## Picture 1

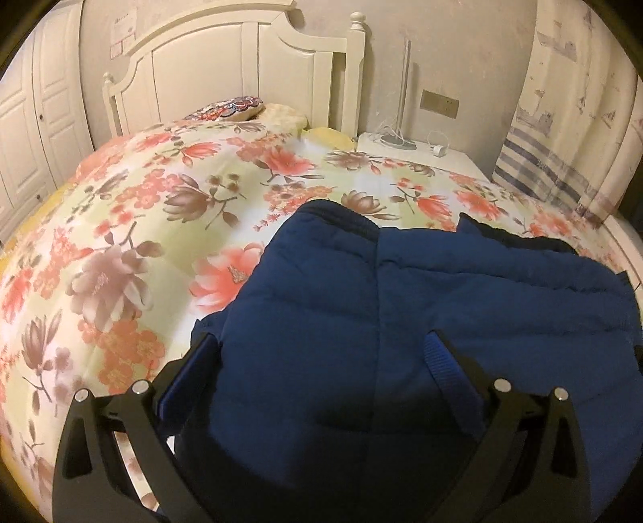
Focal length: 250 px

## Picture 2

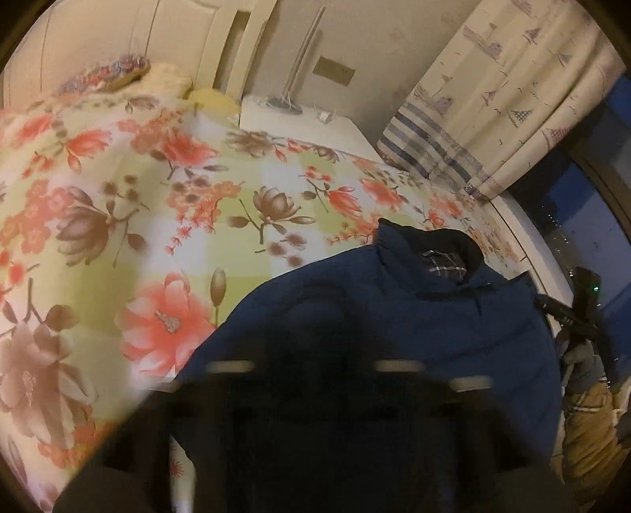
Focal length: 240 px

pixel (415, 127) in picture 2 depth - 79.7 centimeters.
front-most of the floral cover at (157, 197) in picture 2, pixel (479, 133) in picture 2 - The floral cover at (157, 197) in picture 2.
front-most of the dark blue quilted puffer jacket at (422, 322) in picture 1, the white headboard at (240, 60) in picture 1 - The dark blue quilted puffer jacket.
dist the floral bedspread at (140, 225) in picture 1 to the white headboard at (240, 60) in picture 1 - 103.9 centimeters.
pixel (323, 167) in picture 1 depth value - 34.5 centimeters.
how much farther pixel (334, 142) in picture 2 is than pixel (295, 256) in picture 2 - 55.1 centimeters.
